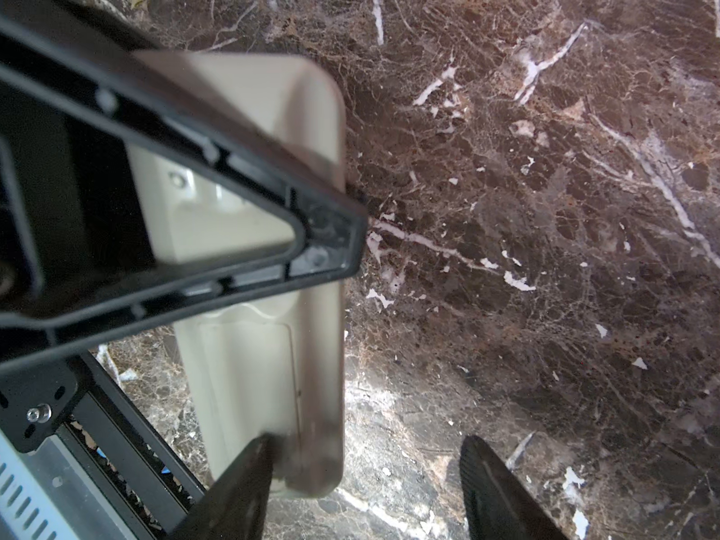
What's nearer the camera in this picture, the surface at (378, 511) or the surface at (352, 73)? the surface at (378, 511)
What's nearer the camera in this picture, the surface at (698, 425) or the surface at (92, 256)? the surface at (92, 256)
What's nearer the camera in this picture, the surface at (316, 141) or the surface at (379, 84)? the surface at (316, 141)
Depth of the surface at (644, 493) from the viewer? 18 cm
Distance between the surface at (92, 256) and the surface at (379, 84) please 22 cm
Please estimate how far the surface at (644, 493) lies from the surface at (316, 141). 26 cm
